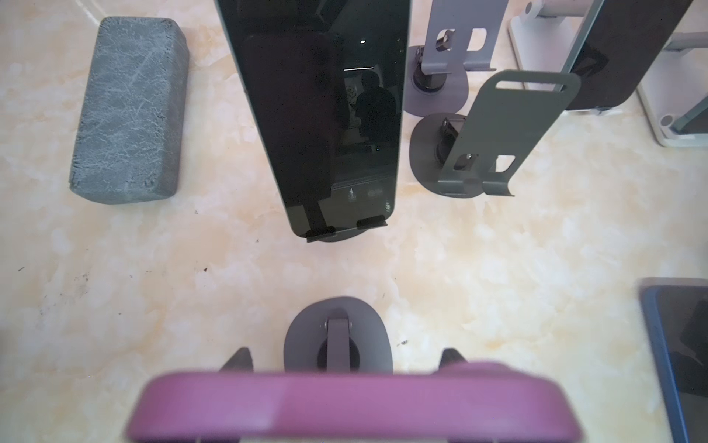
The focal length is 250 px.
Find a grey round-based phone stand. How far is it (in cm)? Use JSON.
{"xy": [335, 337], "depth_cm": 17.7}
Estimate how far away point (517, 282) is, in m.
0.21
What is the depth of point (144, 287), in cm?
20.1
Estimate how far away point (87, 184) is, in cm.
18.8
